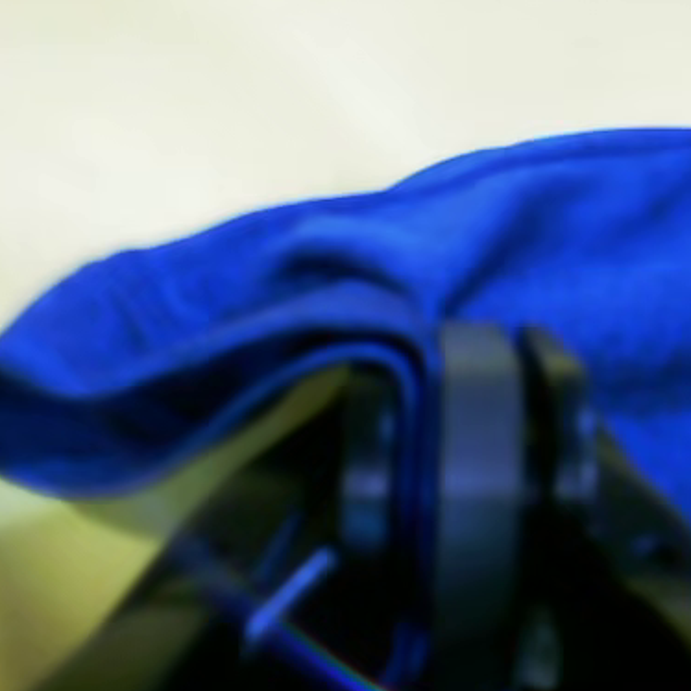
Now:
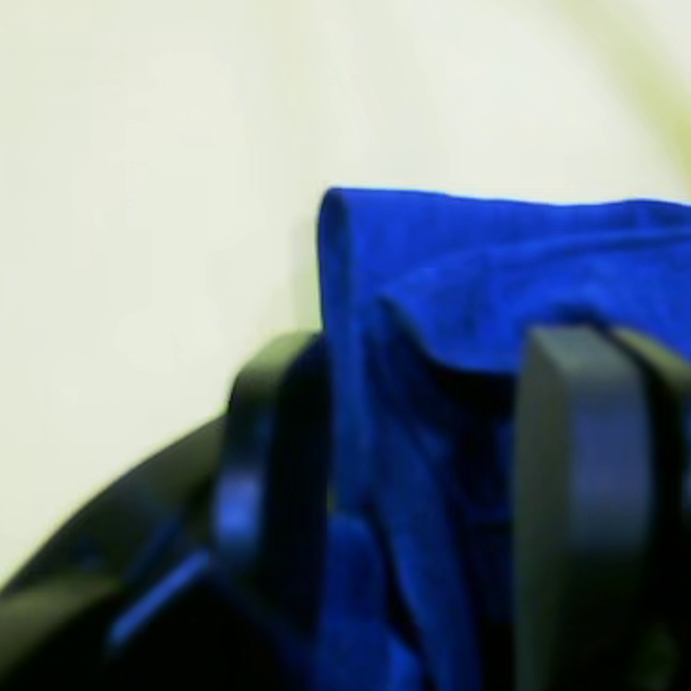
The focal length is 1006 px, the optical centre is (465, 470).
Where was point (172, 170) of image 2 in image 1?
out of view
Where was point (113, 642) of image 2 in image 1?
on the gripper
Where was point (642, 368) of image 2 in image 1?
on the gripper
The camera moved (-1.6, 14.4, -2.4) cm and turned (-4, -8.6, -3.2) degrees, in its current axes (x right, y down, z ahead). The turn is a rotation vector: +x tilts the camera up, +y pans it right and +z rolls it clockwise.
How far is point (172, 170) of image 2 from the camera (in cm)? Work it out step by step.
Same point in image 1: out of view, so can't triangulate
Depth: about 16.9 cm
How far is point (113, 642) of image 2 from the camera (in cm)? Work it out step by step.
Same point in image 1: it moves with the camera, so can't triangulate
Depth: about 8.0 cm
